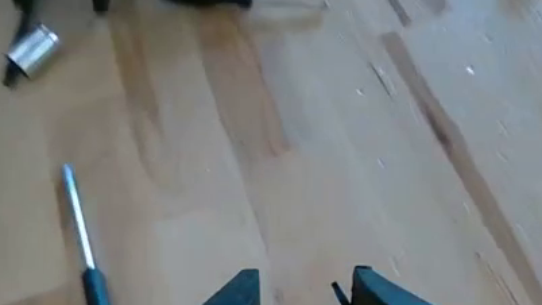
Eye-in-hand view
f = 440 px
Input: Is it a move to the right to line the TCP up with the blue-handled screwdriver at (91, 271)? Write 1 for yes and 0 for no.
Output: 0
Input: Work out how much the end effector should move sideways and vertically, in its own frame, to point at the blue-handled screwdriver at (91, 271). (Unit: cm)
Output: left by 8.6 cm and down by 3.3 cm
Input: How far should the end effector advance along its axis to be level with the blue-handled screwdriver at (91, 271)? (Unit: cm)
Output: 7.0 cm
